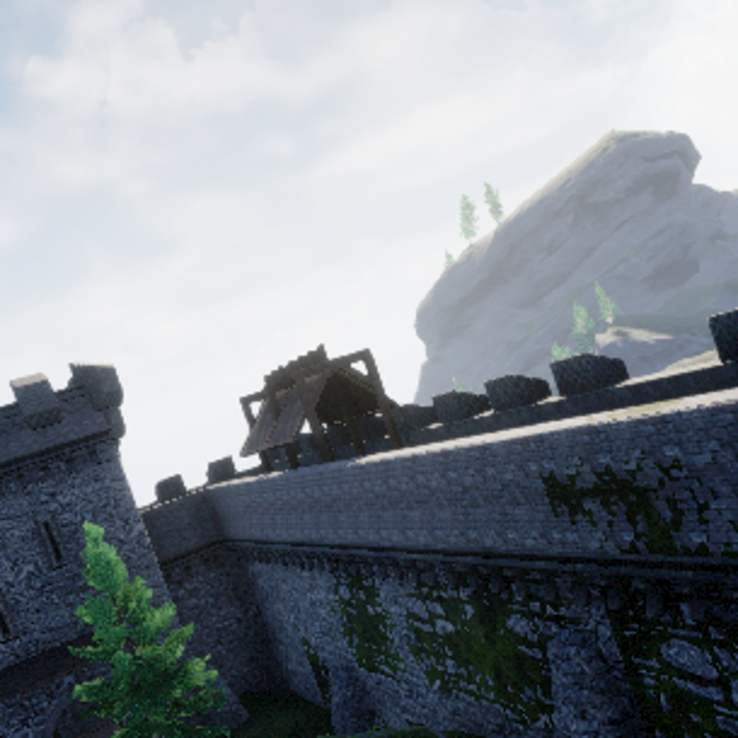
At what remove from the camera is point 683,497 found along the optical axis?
41.0ft

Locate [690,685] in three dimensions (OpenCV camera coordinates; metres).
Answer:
(6.04, 6.02, 14.04)

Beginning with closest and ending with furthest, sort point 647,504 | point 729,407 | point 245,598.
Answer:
point 729,407, point 647,504, point 245,598

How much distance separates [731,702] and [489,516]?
6.04m

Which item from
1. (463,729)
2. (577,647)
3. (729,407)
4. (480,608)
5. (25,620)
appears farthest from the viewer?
(25,620)

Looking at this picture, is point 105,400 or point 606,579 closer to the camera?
point 606,579

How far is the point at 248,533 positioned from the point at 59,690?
1001cm

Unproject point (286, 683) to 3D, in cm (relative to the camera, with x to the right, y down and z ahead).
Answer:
(-411, 1575, 3680)

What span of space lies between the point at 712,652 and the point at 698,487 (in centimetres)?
351

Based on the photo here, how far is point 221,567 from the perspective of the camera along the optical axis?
37.4 metres

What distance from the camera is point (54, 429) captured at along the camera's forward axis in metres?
32.0

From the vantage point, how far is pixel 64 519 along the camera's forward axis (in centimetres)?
3190

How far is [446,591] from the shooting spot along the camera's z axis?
2088cm

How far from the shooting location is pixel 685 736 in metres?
14.5

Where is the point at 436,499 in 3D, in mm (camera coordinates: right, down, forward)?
(1671, 3356, 19047)

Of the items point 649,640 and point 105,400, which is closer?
point 649,640

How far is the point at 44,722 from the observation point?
30.0 metres

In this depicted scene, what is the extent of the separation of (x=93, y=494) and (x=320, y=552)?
457 inches

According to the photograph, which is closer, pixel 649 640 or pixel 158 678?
pixel 649 640

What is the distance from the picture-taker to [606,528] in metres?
14.2

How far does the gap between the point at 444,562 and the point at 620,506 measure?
23.0 feet

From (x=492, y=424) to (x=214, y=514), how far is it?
18.5 m

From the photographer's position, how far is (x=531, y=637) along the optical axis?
710 inches
